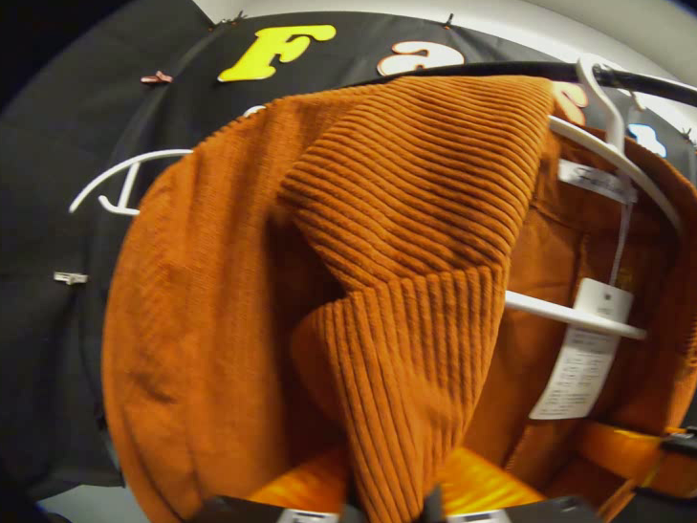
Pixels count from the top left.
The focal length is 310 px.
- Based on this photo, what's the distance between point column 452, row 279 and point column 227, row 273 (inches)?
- about 3.0 in
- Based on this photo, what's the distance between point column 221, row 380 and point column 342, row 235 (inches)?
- about 3.1 in
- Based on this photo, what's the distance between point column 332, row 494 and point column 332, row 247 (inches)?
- about 3.4 in
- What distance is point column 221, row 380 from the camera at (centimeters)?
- about 10.2 cm
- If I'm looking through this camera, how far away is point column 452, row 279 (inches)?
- about 2.9 in
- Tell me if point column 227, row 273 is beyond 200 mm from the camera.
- no
